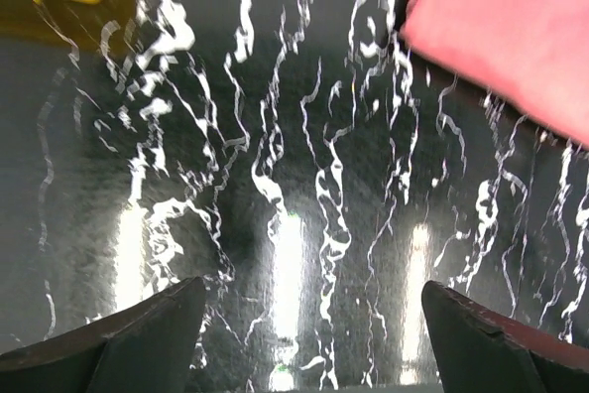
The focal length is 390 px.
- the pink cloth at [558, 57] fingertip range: 356mm
